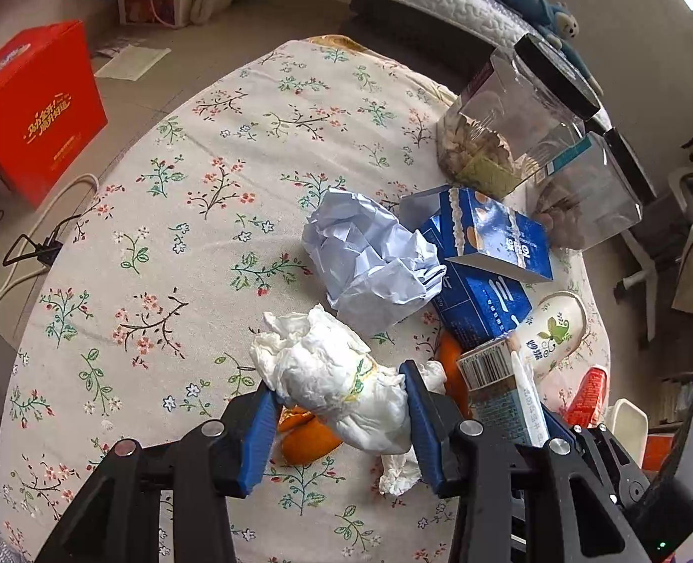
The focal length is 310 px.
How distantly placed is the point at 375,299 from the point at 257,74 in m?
0.279

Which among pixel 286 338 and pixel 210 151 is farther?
pixel 210 151

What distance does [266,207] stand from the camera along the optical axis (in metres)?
0.217

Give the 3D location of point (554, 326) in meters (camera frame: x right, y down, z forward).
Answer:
(0.153, 0.031, 0.188)

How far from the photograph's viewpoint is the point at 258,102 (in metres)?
0.249

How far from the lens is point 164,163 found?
7.95 inches

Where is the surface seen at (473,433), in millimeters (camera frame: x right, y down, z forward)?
(34, 40, 70)

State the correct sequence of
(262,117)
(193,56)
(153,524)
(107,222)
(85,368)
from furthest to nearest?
(193,56) > (262,117) > (107,222) > (85,368) > (153,524)

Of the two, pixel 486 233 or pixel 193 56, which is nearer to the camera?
pixel 486 233

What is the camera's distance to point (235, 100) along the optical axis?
0.800 feet

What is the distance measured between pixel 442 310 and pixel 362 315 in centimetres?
9.3

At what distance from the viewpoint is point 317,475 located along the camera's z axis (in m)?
0.168

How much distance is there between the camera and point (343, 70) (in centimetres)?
28.9

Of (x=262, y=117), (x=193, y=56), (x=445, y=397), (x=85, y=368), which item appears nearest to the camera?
(x=445, y=397)

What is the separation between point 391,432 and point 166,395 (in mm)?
140

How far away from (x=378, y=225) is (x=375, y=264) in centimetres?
2.4

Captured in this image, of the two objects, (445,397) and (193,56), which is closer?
(445,397)

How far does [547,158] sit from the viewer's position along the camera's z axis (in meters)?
0.232

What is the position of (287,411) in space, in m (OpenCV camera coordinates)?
(-0.035, 0.076, 0.167)

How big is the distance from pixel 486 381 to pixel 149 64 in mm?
967

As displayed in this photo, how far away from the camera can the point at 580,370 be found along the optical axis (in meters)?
0.275

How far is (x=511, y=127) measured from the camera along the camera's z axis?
0.703 feet
